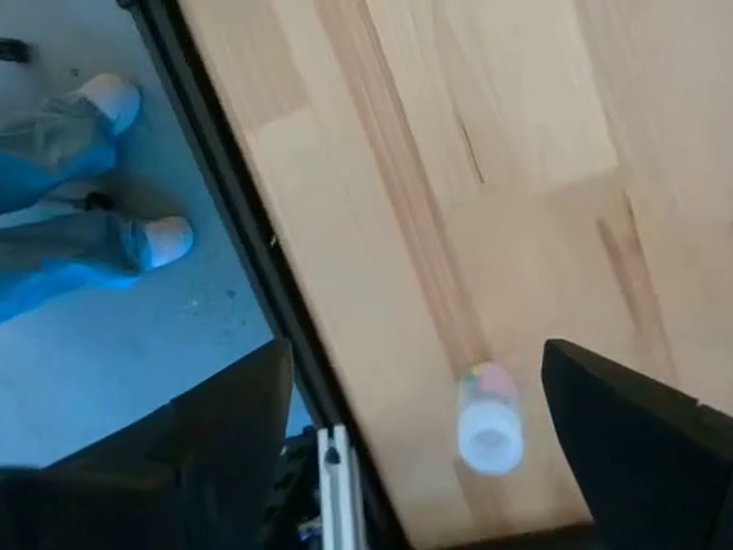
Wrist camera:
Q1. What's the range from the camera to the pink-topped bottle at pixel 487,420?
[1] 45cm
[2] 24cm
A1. 2

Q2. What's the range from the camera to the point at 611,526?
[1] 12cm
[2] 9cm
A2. 2

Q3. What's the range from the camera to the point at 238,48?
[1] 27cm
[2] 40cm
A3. 1

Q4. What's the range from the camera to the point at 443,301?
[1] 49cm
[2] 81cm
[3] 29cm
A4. 3

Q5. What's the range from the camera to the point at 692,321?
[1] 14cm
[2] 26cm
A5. 2

